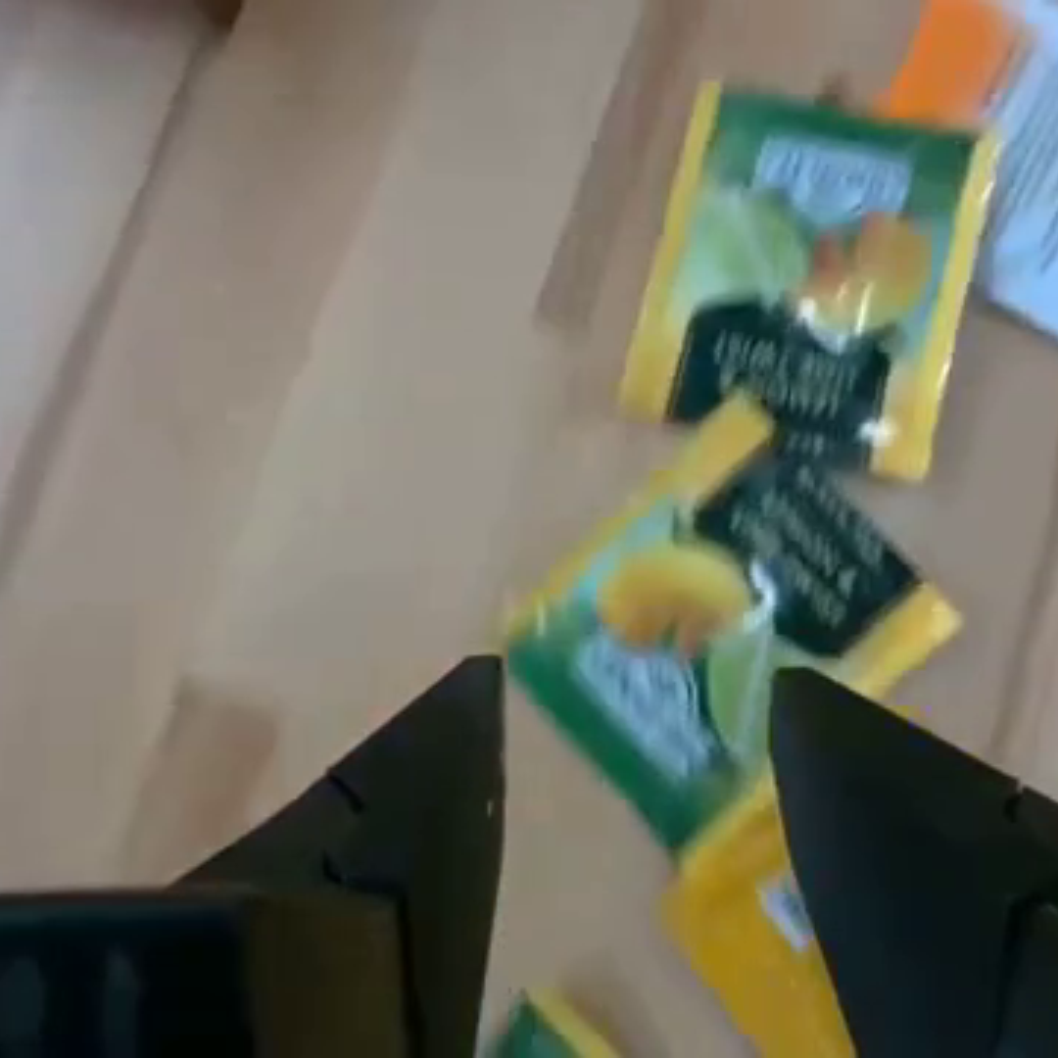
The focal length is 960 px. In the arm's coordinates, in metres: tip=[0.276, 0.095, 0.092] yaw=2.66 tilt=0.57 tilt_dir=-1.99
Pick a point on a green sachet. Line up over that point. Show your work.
Green sachet: at (730, 624)
Where the gripper would land: (631, 725)
Error right in the picture ≈ 0.020 m
Error up in the picture ≈ 0.020 m
Picture right, in the arm's axes = (cos(yaw), sin(yaw)) = (cos(2.66), sin(2.66)) = (-0.886, 0.463)
Picture up, in the arm's axes = (-sin(yaw), cos(yaw)) = (-0.463, -0.886)
Move = error right * picture right + error up * picture up = 0.020 * (-0.886, 0.463) + 0.020 * (-0.463, -0.886) = (-0.027, -0.008) m
Goal = tip + move = (0.276, 0.095) + (-0.027, -0.008) = (0.249, 0.087) m
Length of the move = sqrt((-0.027)^2 + (-0.008)^2) = 0.028 m
Lined up to begin with (within 0.02 m)? 0.028 >= 0.02, so no
